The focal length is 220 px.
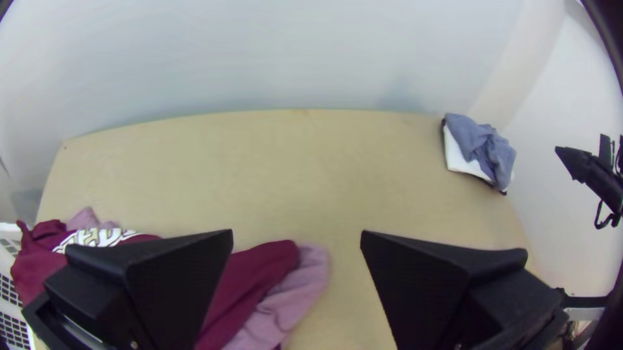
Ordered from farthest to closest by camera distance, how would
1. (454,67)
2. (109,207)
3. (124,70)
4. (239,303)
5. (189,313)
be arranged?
(454,67), (124,70), (109,207), (239,303), (189,313)

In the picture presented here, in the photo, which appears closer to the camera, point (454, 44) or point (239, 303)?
point (239, 303)

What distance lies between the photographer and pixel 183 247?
0.065 metres

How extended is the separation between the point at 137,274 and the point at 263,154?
0.348 meters

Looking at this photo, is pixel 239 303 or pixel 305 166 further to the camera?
pixel 305 166

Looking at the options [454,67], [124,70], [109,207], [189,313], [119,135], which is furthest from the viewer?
[454,67]

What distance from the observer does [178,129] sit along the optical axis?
0.384m

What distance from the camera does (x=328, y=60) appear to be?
441mm

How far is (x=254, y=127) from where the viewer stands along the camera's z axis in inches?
16.55

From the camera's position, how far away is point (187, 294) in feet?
0.212

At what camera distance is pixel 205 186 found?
32.4 cm

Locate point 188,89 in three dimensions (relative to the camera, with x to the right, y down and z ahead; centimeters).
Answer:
(-21.5, -18.0, 38.7)

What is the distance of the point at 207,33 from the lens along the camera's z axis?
1.025 feet

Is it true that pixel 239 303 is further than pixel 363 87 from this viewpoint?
No

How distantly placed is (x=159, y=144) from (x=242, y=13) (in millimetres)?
279

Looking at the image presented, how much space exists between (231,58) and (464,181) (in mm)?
614

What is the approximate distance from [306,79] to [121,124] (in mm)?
430

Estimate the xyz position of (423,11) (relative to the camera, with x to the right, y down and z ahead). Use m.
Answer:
(0.314, -0.412, 0.366)

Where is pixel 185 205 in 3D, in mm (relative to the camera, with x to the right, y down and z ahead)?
(-162, 38, 299)

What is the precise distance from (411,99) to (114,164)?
808mm

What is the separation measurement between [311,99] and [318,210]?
0.301 m

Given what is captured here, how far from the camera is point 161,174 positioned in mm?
320

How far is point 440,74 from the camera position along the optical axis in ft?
1.857
